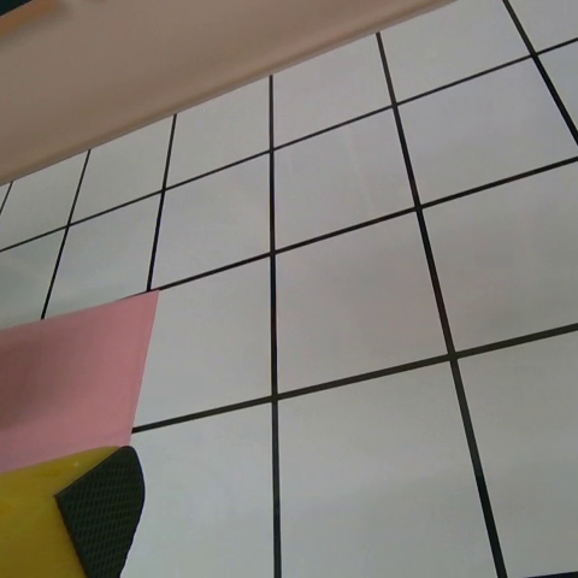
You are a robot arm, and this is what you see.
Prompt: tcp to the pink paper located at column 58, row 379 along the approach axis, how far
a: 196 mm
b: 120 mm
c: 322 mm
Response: a

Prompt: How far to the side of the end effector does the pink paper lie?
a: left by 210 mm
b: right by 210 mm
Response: a

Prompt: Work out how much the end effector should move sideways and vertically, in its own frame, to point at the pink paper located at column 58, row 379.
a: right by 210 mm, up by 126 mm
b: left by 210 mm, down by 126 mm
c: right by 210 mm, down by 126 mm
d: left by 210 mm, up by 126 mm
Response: b

